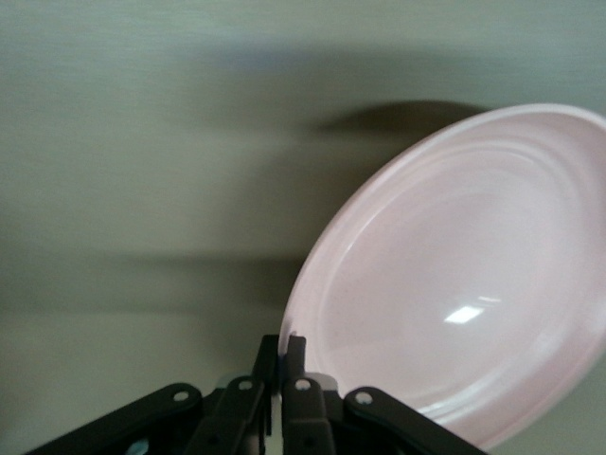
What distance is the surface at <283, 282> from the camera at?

19.8 cm

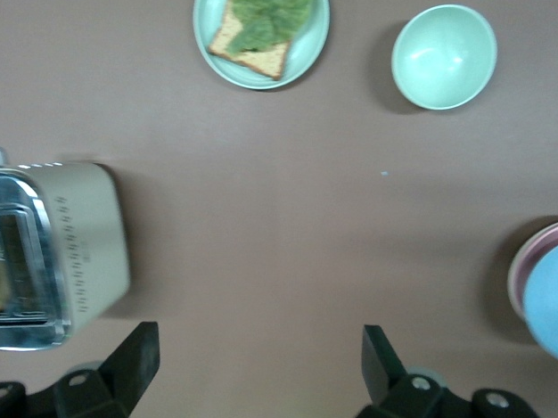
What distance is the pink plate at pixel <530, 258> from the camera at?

52.0 cm

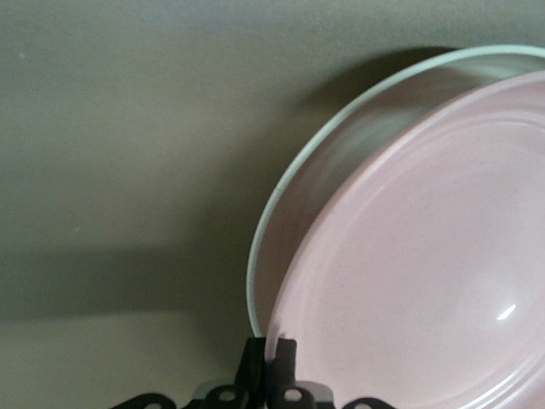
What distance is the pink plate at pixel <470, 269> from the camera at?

17.7 cm

